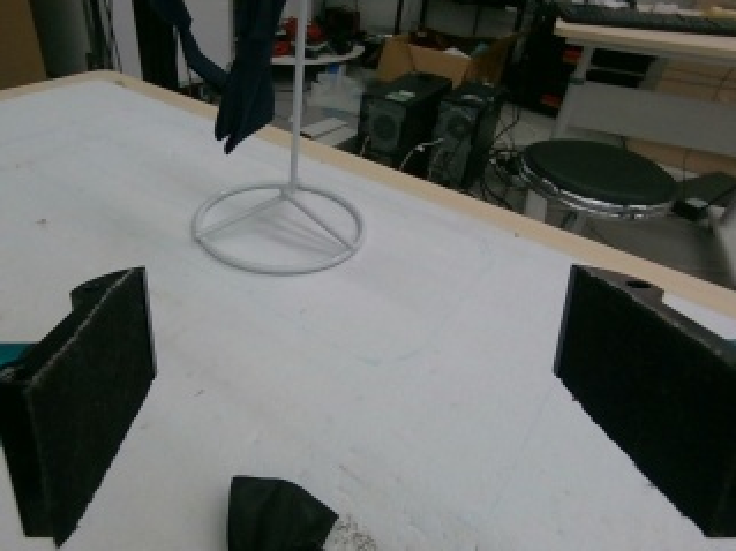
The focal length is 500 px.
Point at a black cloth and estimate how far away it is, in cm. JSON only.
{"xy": [280, 522], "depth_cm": 20.2}
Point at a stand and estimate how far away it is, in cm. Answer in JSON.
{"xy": [236, 257], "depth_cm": 36.9}
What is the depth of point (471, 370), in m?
0.289
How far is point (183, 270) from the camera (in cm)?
35.3
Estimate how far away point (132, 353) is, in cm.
8.9
